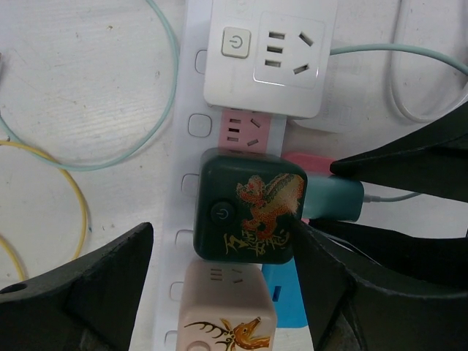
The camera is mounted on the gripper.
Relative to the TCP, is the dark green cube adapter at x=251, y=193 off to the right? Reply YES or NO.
YES
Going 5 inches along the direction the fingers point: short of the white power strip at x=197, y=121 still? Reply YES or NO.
NO
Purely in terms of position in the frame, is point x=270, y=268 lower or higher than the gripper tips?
lower
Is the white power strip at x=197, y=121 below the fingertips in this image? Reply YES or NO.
NO
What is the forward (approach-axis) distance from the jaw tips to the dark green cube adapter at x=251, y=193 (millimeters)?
7 millimeters
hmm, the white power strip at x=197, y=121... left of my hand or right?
left
